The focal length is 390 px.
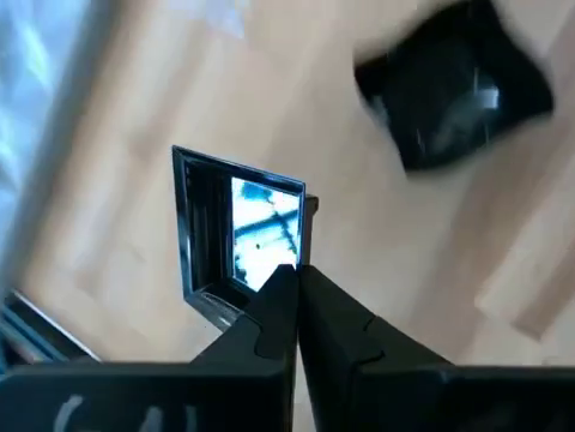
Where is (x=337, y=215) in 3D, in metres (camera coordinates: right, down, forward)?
(0.036, 0.000, 0.287)

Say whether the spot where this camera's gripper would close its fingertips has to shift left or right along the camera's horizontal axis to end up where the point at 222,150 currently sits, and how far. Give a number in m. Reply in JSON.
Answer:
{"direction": "left", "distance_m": 0.057}

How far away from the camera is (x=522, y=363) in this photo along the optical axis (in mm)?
255

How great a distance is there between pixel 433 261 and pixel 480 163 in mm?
71

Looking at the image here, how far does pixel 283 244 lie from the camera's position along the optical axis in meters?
0.120

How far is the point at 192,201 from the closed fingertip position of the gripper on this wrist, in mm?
49

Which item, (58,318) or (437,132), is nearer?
(437,132)

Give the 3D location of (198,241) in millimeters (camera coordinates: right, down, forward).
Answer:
(-31, 9, 134)

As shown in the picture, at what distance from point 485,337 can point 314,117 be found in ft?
0.628

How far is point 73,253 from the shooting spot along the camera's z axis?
355 mm

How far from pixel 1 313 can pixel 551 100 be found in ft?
1.594

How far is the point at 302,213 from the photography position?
0.109m

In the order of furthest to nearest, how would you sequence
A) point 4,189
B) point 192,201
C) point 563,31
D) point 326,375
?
point 4,189 → point 563,31 → point 192,201 → point 326,375

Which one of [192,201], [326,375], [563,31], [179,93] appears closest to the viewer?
[326,375]

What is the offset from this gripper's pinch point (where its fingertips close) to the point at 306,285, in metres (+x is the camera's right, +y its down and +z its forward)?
(0.000, -0.004, -0.019)

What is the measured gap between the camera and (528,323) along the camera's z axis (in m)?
0.254

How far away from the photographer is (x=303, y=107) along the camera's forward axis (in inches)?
11.49

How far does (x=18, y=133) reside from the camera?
35.6 centimetres

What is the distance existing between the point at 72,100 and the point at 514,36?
1.152 feet

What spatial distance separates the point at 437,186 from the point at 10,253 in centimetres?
39.1

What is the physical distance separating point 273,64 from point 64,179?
225 millimetres

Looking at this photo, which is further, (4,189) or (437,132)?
(4,189)

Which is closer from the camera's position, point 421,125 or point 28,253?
point 421,125

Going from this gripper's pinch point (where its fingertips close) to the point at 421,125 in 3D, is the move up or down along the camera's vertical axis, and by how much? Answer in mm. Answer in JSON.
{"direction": "up", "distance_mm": 79}

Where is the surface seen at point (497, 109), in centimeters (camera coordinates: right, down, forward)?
(12.8, -6.5, 24.4)

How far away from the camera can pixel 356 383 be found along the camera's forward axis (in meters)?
0.060

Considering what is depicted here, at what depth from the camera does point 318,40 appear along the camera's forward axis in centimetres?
28.8
